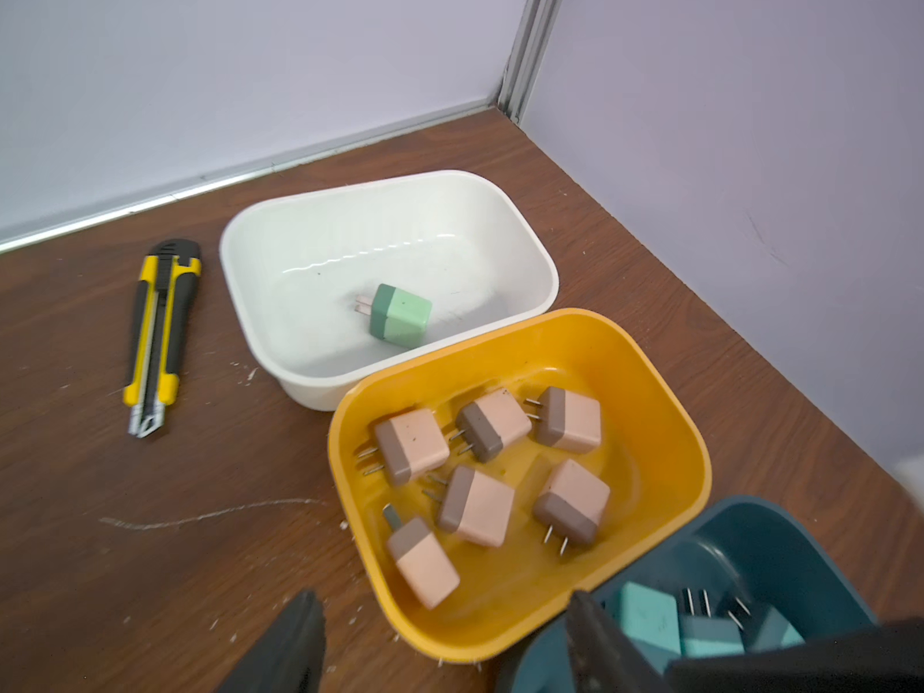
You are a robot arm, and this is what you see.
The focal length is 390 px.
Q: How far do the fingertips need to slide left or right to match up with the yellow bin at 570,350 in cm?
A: Right: 11.5 centimetres.
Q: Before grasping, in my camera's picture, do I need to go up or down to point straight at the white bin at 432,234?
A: Up.
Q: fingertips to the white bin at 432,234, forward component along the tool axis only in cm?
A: 35.4 centimetres.
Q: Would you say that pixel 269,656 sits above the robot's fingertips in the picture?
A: No.
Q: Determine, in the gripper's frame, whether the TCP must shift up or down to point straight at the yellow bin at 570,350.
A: Down.
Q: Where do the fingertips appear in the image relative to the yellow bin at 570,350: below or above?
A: Below.
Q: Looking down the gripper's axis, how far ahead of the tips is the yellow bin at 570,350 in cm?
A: 24.8 centimetres.
